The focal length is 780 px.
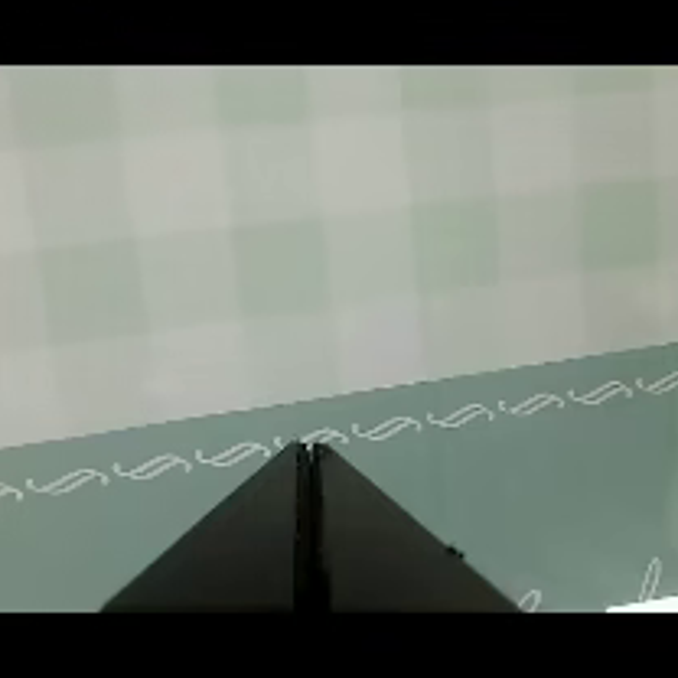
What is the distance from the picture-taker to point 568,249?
35.4cm

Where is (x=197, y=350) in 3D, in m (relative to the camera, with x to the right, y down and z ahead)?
(-0.059, 0.005, 0.327)

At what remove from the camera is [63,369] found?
31.8cm

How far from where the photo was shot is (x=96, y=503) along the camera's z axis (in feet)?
1.07

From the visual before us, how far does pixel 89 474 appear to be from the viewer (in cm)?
32.6

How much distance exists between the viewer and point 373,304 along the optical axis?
340 millimetres

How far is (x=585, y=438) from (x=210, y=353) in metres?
0.18

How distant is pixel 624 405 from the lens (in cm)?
37.0

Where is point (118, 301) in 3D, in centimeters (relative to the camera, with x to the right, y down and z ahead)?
(-9.0, -1.5, 31.9)

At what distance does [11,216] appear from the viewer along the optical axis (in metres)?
0.31

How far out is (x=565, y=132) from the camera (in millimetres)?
346

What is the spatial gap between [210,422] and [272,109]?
133mm

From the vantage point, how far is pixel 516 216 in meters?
0.35

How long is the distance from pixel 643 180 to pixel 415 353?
130 millimetres

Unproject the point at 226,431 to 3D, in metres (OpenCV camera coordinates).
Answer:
(-0.048, 0.040, 0.334)

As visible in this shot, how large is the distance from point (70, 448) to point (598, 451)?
0.785 feet

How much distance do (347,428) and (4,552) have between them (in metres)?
0.15

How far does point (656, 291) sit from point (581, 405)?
0.06 metres
